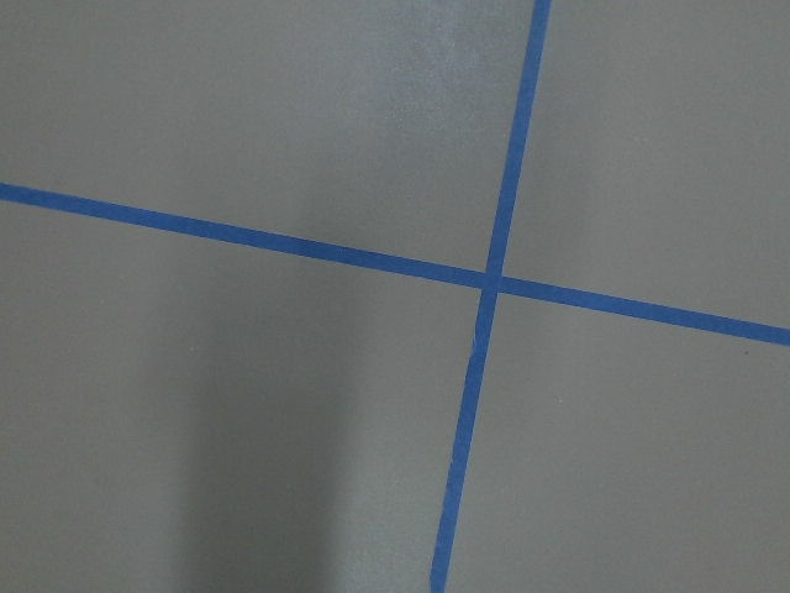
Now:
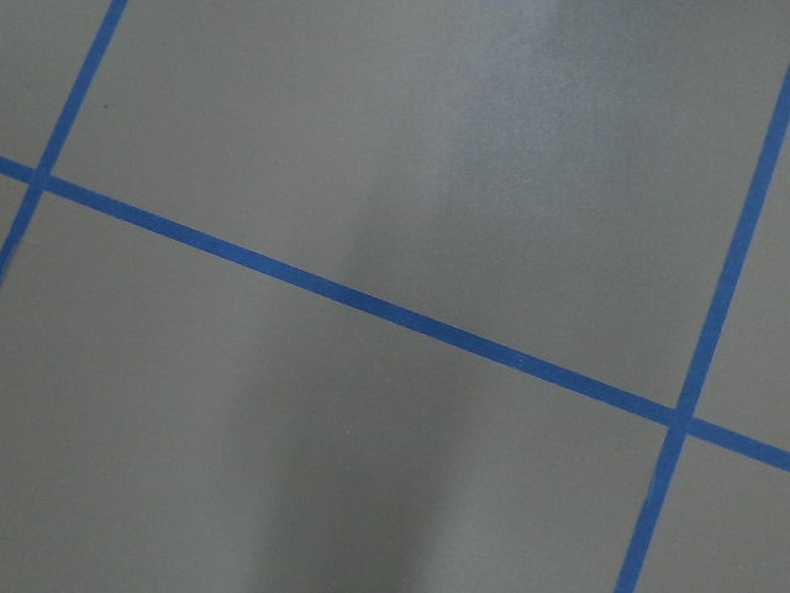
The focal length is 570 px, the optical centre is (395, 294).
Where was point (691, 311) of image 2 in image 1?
[487, 182]
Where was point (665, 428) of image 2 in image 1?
[479, 290]
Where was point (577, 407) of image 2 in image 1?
[398, 286]
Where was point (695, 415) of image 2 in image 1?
[503, 275]
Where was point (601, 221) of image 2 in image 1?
[395, 112]
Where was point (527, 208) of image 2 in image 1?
[325, 110]
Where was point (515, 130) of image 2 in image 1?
[302, 37]
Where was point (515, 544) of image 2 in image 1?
[361, 418]
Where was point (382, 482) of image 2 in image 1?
[231, 387]
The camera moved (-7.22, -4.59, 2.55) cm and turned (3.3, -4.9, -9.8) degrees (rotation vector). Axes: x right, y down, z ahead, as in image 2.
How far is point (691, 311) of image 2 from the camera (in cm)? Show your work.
In image 1: (487, 182)
Lens distortion: small
Without the rotation = (487, 182) rotated by (-3.3, 4.9, 9.8) degrees = (552, 235)
Disparity in x = 552 - 691 = -139 px
Pixels from centre = 552 - 395 = 157 px
Depth = (focal length * move right - pixels from centre * move ahead) / disparity = (570 * (-7.22) - 157 * 2.55) / (-139) = (-4115.4 - 400.35) / (-139) = -4515.75 / (-139) = 32.5 cm
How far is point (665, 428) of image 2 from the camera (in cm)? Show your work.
In image 1: (479, 290)
Lens distortion: small
Without the rotation = (479, 290) rotated by (-3.3, 4.9, 9.8) degrees = (526, 342)
Disparity in x = 526 - 665 = -139 px
Pixels from centre = 526 - 395 = 131 px
Depth = (focal length * move right - pixels from centre * move ahead) / disparity = (570 * (-7.22) - 131 * 2.55) / (-139) = (-4115.4 - 334.05) / (-139) = -4449.45 / (-139) = 32.0 cm
